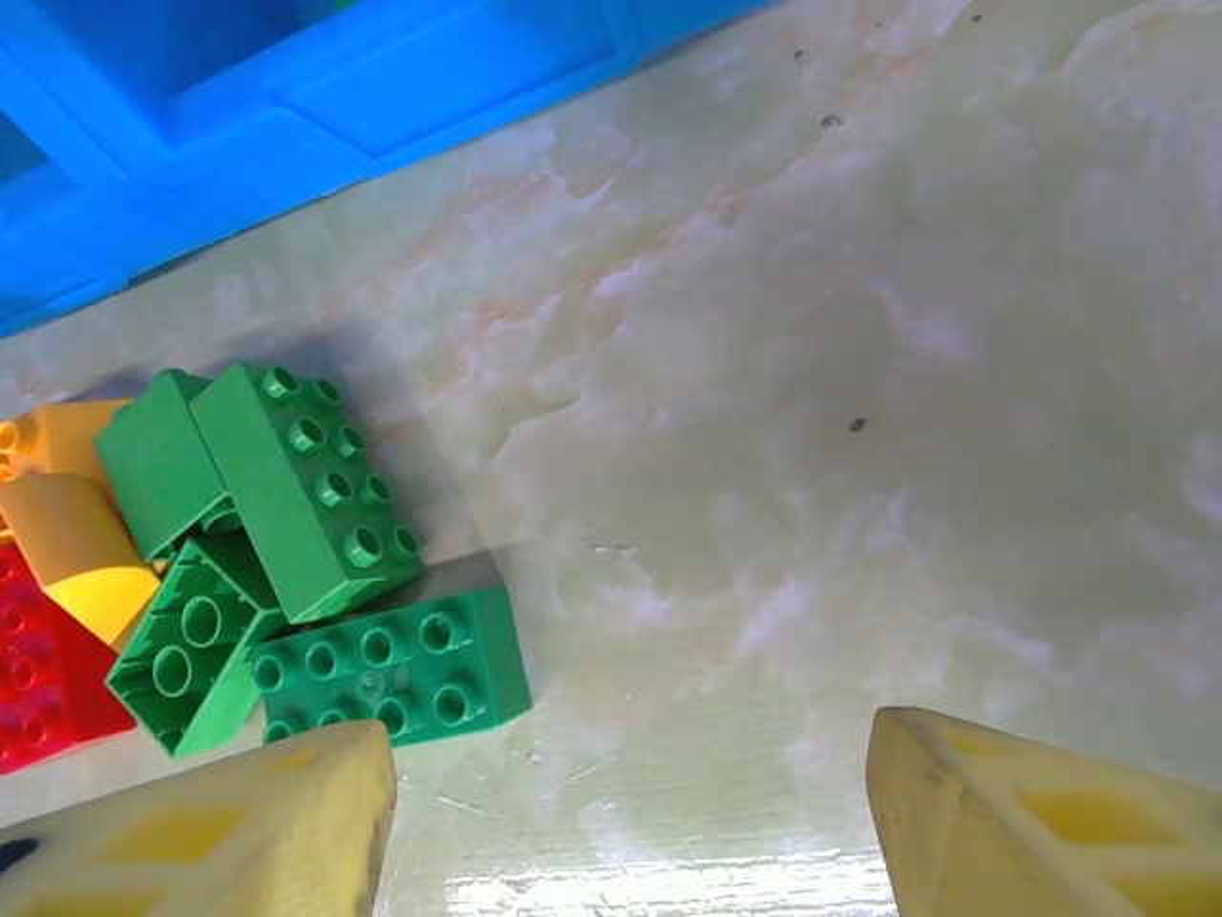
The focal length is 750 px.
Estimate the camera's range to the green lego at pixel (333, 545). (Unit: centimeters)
I'd say 16.9 centimeters.
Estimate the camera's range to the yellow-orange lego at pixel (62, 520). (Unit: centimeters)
I'd say 17.7 centimeters.
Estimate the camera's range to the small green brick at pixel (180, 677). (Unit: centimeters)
I'd say 19.6 centimeters.
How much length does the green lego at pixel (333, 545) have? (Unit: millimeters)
I'd put the green lego at pixel (333, 545) at 65 millimeters.
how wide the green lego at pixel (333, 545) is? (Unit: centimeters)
Maybe 3.5 centimeters.
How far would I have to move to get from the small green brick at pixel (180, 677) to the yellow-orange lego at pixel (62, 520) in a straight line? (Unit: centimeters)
Around 5.0 centimeters.
